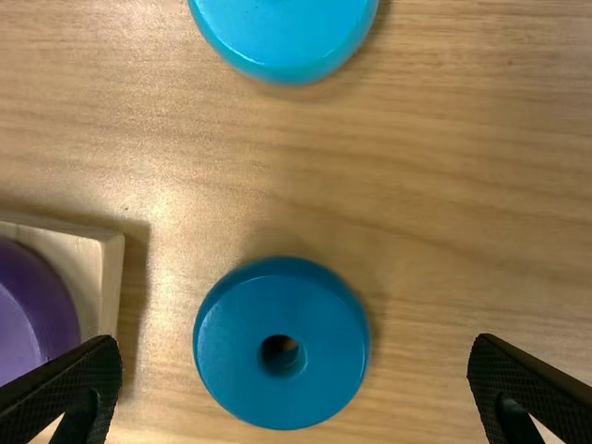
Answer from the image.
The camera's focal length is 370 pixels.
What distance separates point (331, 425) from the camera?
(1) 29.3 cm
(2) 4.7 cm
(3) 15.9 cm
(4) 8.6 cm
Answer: 3
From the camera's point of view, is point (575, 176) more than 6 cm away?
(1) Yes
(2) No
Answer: 1
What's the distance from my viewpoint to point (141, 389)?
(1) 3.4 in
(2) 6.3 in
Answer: 2
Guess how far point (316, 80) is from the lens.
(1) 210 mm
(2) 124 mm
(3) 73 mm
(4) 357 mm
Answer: 2
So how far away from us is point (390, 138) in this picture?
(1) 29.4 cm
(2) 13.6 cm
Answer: 2
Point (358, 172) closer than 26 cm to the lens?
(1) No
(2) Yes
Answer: 2
